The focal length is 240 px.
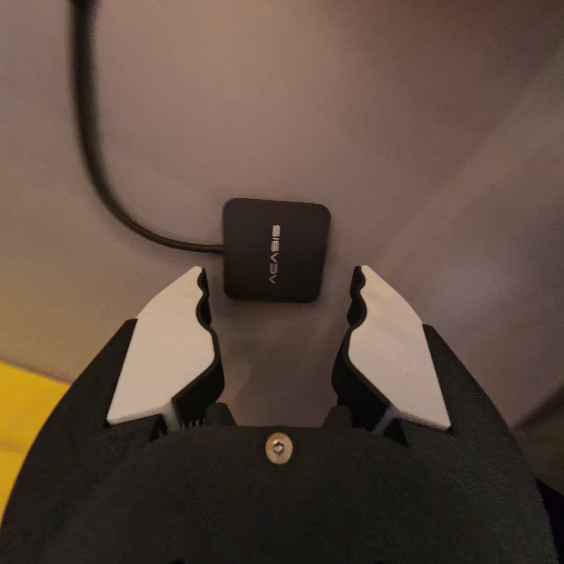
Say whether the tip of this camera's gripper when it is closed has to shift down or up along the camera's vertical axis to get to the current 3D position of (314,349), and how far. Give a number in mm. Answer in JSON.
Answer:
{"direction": "down", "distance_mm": 59}

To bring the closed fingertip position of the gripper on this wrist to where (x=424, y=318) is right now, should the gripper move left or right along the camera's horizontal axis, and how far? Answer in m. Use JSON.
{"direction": "right", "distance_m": 0.105}

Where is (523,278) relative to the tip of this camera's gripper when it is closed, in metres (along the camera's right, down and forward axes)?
(0.168, 0.006, 0.020)

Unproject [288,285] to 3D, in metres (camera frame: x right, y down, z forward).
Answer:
(0.004, 0.002, 0.148)

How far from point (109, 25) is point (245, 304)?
15.8 cm

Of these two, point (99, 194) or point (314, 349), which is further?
point (314, 349)

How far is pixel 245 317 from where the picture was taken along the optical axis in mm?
166

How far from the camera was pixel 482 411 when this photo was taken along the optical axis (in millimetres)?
61

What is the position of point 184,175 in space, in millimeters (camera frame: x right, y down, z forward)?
(-56, -61, 135)

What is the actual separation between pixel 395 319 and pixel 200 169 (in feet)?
0.416

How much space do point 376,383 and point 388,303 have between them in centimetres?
4.1

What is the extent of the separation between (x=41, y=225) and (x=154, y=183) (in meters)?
0.073

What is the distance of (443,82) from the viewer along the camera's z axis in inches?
4.89

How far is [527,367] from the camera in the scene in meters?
0.191

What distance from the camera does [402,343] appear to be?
0.079 m

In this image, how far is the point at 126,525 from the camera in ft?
0.130

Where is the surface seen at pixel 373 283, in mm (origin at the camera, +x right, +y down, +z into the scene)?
(42, 1, 109)

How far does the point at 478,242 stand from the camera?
15.4cm

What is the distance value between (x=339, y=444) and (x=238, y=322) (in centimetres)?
12.5

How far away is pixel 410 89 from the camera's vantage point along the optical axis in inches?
4.92

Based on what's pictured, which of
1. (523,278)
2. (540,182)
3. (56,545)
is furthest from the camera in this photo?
(523,278)

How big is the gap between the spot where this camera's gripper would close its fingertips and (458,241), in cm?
11.8

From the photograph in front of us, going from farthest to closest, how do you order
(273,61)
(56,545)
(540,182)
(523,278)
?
1. (523,278)
2. (540,182)
3. (273,61)
4. (56,545)

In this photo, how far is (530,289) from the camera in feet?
0.547

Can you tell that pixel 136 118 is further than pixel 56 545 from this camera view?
Yes

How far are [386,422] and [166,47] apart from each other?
182 millimetres

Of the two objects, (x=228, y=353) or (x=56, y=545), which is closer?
(x=56, y=545)
